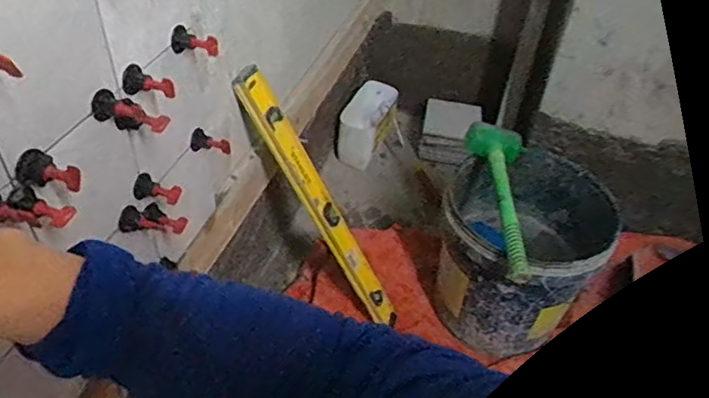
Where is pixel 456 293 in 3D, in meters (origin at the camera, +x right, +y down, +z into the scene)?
(0.200, 0.186, 1.154)

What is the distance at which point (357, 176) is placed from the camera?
65.76 inches

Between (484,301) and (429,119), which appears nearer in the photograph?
(484,301)

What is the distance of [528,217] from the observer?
1.25m

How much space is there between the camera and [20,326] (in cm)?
29.3

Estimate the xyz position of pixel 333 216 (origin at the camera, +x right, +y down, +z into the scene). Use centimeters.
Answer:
(-3.8, 3.3, 108.7)

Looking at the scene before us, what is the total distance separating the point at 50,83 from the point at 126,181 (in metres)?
0.17

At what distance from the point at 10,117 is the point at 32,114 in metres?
0.03

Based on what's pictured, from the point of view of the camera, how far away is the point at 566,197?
1.22 meters

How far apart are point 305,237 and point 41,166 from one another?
867mm

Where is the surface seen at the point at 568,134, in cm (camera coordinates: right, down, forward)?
(48.2, -14.5, 132.7)

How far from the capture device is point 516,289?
102.8cm

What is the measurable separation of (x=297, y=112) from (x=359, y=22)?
1.259 ft

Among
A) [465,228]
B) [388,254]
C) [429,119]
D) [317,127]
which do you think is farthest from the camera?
[429,119]

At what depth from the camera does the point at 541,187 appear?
1.21m

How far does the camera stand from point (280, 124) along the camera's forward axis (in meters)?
0.97

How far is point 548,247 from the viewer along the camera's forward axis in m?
1.29

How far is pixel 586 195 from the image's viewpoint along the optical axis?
120.8 cm

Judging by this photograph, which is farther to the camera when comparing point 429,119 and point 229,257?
point 429,119

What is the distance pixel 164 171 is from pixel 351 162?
972 millimetres

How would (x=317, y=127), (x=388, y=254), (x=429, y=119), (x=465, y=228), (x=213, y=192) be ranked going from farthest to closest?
(x=429, y=119)
(x=317, y=127)
(x=388, y=254)
(x=465, y=228)
(x=213, y=192)

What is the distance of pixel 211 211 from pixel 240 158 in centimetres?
11.7

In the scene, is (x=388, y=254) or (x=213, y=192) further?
(x=388, y=254)
